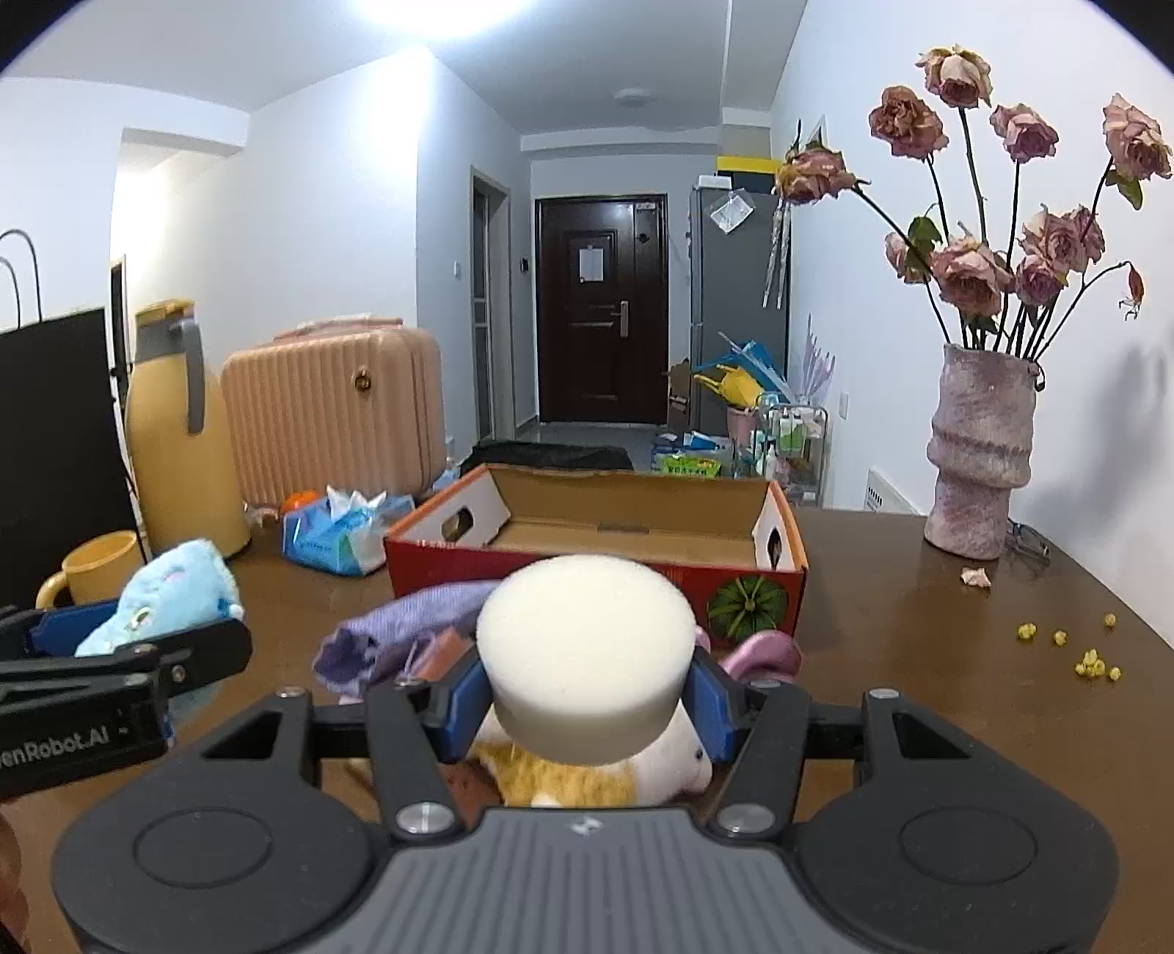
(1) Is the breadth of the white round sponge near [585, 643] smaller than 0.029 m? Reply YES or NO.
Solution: NO.
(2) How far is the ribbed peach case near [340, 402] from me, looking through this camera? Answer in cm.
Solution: It's 60.3 cm away.
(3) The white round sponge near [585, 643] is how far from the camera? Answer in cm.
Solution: Around 12.4 cm.
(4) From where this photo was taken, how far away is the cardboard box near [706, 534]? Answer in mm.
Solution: I'd estimate 591 mm.
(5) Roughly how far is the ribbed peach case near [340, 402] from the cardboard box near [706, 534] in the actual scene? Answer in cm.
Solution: Looks like 45.9 cm.
